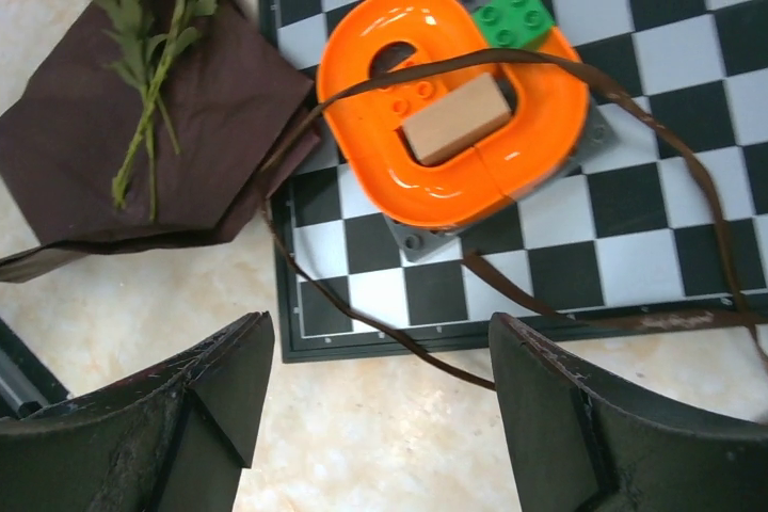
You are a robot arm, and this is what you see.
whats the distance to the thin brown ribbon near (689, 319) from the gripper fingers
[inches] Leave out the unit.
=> 6.5
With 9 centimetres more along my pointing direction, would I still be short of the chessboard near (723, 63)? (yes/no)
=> Yes
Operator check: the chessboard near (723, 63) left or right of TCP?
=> right
